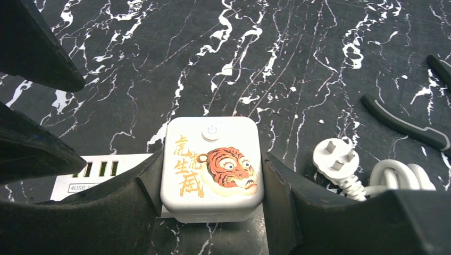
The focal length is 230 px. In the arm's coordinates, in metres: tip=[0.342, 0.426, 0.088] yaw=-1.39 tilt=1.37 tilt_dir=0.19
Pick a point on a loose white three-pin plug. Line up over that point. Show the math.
Loose white three-pin plug: pixel (335, 158)
Spot straight below the gripper: (213, 157)
Offset right in the image ~ 0.096 m
Offset up in the image ~ 0.012 m
Image right, in the arm's axes = (cos(yaw), sin(yaw)) = (cos(-1.39), sin(-1.39)) = (0.180, -0.984)
Image up, in the arm's axes = (-sin(yaw), cos(yaw)) = (0.984, 0.180)
Move = offset right * image right + offset up * image up = 0.096 * (0.180, -0.984) + 0.012 * (0.984, 0.180) = (0.029, -0.092) m
Goal = tip + move = (0.342, 0.426) + (0.029, -0.092) = (0.371, 0.334) m
Length of the move = sqrt(0.029**2 + (-0.092)**2) = 0.096 m
Lined up to begin with (within 0.02 m)? 0.096 >= 0.02, so no
